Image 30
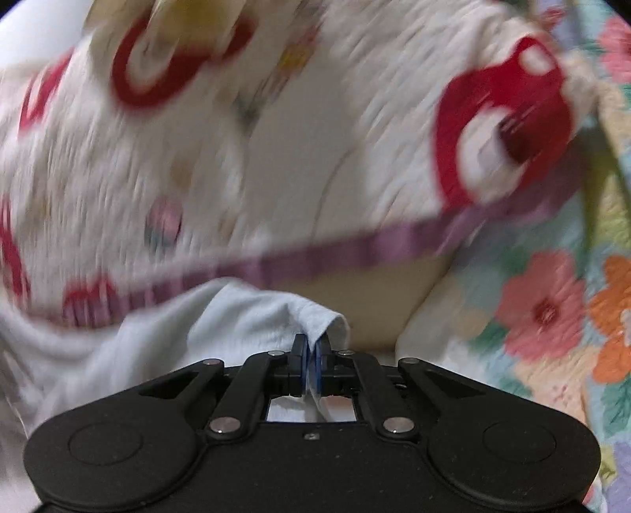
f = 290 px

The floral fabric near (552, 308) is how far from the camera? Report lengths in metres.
0.300 metres
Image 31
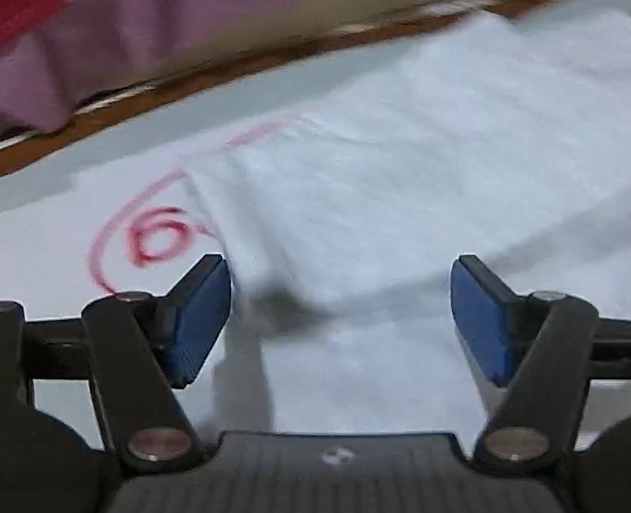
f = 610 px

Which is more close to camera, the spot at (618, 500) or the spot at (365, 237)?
the spot at (618, 500)
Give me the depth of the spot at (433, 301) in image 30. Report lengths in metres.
0.377 metres
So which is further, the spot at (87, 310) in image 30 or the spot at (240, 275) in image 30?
the spot at (87, 310) in image 30
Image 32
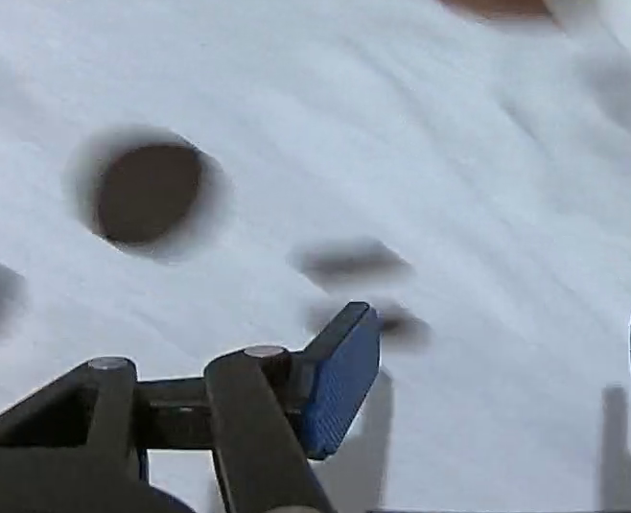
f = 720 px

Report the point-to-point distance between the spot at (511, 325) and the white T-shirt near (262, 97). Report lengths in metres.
0.130 metres
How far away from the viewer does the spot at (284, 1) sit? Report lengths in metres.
0.319 metres
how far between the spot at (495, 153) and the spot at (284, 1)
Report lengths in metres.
0.125 metres
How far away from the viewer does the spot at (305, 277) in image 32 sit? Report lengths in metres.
0.226 metres
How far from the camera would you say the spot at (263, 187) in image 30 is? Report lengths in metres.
0.333 metres
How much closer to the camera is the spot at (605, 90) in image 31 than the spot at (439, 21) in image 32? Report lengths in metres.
0.100 metres
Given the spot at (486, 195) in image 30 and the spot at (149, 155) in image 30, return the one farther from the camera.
the spot at (149, 155) in image 30
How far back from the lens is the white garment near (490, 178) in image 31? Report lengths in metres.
0.214 metres
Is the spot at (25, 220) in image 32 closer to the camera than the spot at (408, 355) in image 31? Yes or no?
no
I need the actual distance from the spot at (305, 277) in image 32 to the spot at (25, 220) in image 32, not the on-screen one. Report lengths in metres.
0.095 metres
